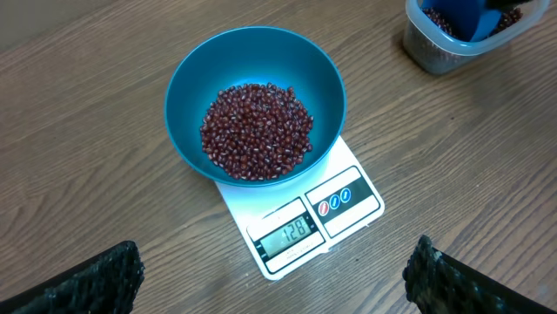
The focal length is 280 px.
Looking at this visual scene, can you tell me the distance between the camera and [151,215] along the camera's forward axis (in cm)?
32.7

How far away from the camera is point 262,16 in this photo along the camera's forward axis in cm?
42.9

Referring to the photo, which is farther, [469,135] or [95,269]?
[469,135]

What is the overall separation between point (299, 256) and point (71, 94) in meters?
0.373

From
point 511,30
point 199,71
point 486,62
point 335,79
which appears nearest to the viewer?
point 335,79

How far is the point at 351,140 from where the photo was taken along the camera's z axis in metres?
0.355

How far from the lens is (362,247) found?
311mm

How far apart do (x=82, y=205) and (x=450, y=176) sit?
0.440m

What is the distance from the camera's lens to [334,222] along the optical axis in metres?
0.306

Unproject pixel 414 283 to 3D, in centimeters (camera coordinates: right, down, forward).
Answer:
(4.7, 4.3, 9.7)

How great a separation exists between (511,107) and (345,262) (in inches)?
11.83

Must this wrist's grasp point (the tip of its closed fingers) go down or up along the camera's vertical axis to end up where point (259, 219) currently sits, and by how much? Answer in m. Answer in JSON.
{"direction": "down", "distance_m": 0.033}

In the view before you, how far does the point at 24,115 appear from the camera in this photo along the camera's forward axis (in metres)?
0.376

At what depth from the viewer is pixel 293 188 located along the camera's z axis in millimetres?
314

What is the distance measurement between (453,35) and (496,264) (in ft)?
0.902

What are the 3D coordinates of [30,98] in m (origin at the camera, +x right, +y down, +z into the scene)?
(-0.343, -0.080, 0.385)

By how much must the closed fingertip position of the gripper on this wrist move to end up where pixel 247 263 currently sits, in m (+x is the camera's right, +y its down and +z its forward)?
(-0.034, 0.082, 0.212)

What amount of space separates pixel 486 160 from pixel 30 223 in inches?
21.65

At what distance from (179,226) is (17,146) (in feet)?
0.801

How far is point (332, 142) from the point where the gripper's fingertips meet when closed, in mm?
164

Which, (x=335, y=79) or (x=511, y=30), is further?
(x=511, y=30)

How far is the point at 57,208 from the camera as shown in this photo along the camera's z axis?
13.06 inches

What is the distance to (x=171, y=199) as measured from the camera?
1.093 feet

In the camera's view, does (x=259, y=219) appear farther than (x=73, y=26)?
No

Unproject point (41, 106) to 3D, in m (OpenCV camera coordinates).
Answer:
(-0.324, -0.069, 0.380)

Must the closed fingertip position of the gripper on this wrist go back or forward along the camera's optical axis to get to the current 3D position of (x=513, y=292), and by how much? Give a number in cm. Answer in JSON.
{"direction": "back", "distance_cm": 3.1}

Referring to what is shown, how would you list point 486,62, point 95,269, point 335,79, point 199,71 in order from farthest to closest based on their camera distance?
1. point 486,62
2. point 199,71
3. point 335,79
4. point 95,269
